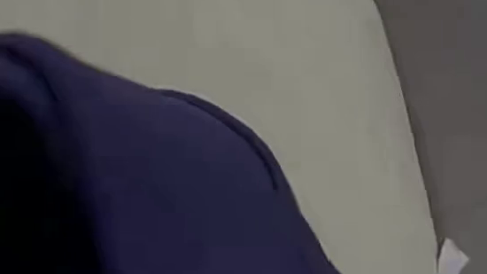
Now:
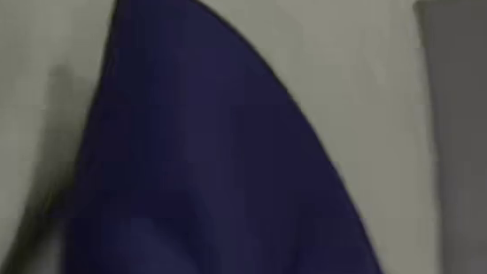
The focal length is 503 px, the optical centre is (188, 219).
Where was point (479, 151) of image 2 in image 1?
[451, 114]
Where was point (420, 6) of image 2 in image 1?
out of view
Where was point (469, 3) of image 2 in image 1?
out of view
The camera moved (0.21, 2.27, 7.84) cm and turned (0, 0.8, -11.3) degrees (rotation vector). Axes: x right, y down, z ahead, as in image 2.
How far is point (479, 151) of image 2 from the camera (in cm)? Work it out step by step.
In image 1: (451, 114)
Lens distortion: too large to triangulate
Depth by eye ~ 80.7 cm
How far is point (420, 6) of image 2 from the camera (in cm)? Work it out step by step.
In image 1: out of view, so can't triangulate
Depth by eye ~ 100.5 cm
